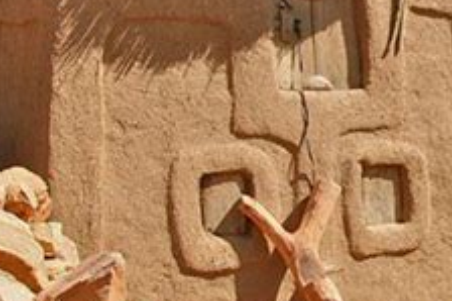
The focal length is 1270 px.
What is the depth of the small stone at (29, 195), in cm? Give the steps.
Endpoints: (26, 168), (26, 221)
Physical size ≈ 24.6 cm
Size in pixels = 221 − 168 = 53 px
Depth = focal length × physical size / size in pixels = 1270 × 24.6 / 53 = 589.5 cm
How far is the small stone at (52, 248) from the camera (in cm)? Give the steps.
Endpoints: (45, 221), (68, 268)
Physical size ≈ 24.1 cm
Size in pixels = √((68 − 45)² + (268 − 221)²) = 52 px
Depth = focal length × physical size / size in pixels = 1270 × 24.1 / 52 = 588.6 cm
